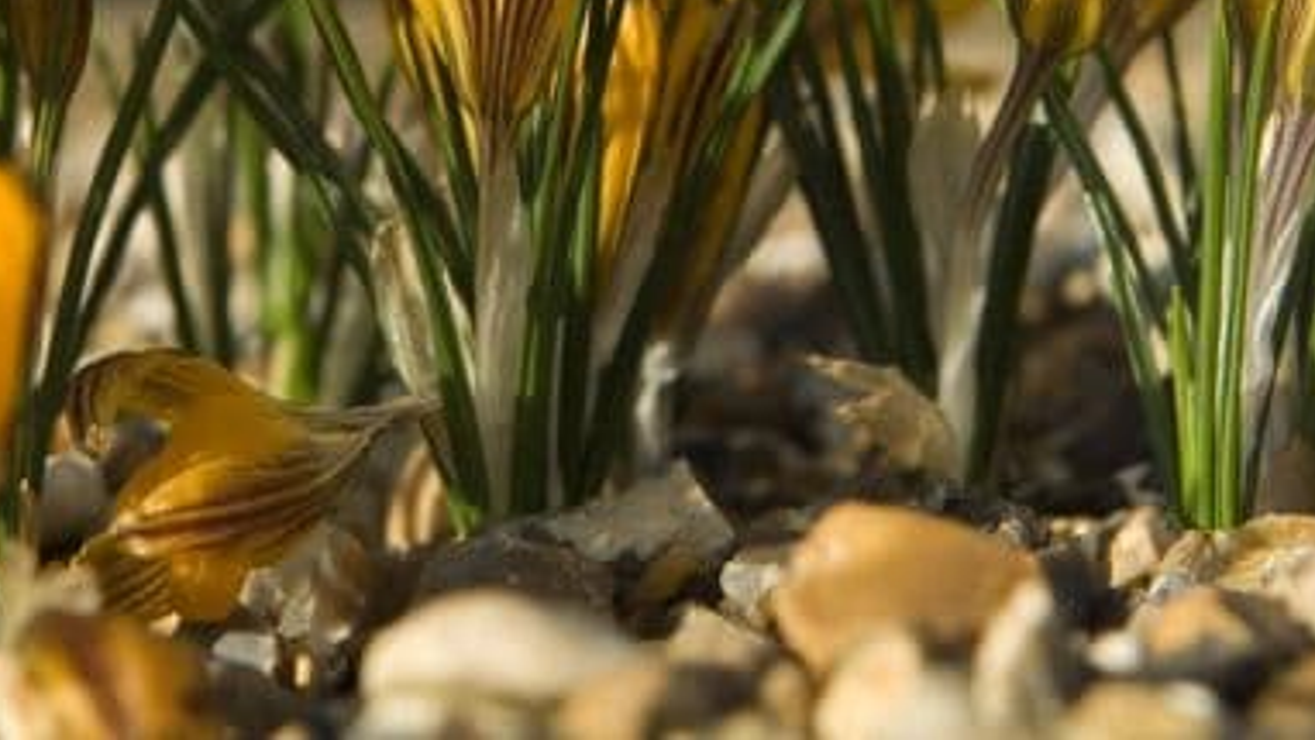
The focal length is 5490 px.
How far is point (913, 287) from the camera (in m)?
0.528
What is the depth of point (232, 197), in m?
0.577
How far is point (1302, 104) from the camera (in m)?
0.485
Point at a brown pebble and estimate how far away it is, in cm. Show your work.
Position in the image: (893, 579)
Edges: (772, 597), (1037, 562)
Span in the image = √((1037 - 772)² + (597 - 562)²) = 267 px
Physical span ≈ 2.2 cm
Depth = focal length · physical span / span in the image = 5490 · 2.2 / 267 = 45.2 cm
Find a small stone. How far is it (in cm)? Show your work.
Position in the image: (493, 648)
Edges: (363, 655), (635, 645)
Span in the image = √((635 - 363)² + (655 - 645)²) = 272 px
Physical span ≈ 2.1 cm
Depth = focal length · physical span / span in the image = 5490 · 2.1 / 272 = 42.4 cm
